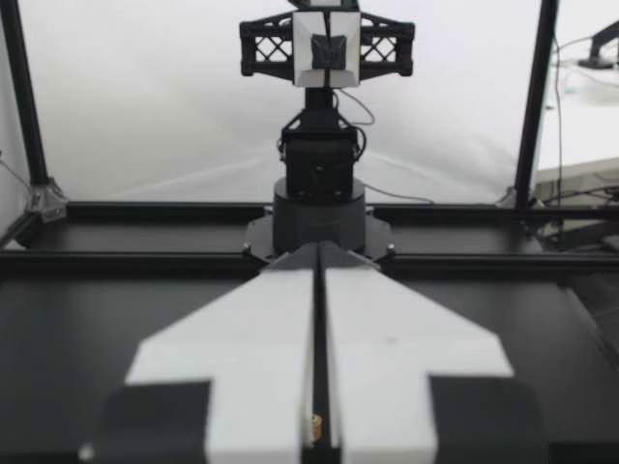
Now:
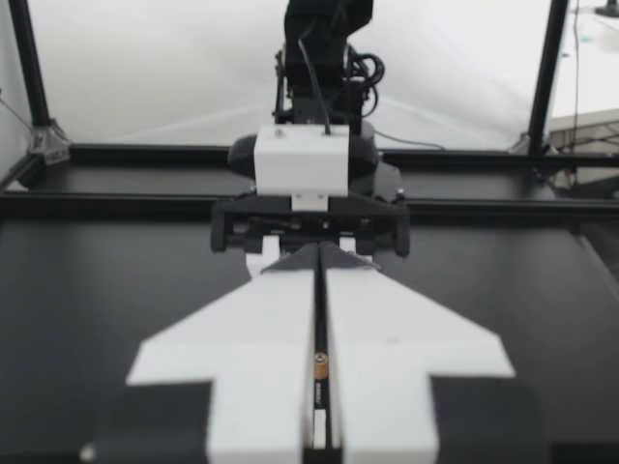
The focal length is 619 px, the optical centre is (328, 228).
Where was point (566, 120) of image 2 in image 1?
[551, 173]
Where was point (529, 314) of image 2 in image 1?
[519, 370]
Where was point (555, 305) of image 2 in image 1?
[545, 360]
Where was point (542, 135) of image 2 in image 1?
[528, 189]
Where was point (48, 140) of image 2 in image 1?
[46, 198]
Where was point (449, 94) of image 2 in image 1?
[437, 150]
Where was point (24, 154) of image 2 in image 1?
[22, 212]
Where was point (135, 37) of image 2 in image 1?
[133, 98]
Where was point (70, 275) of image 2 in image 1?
[67, 335]
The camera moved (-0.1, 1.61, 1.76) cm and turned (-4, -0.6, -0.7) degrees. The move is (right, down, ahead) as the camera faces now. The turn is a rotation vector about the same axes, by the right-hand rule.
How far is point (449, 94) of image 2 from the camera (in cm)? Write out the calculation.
In image 1: (437, 150)
Lens distortion: small
Corrected for the turn = (437, 150) rotated by (4, 0.6, 0.7) degrees = (446, 107)
Shift in y = 107 − 94 = 13 px
Pixels from centre = 107 − 228 = -121 px
Depth = (focal length × move down − pixels from centre × move ahead) / shift = (619 × 1.61 − (-121) × 1.76) / 13 = (996.59 − (-212.96)) / 13 = 1209.55 / 13 = 93.0 cm
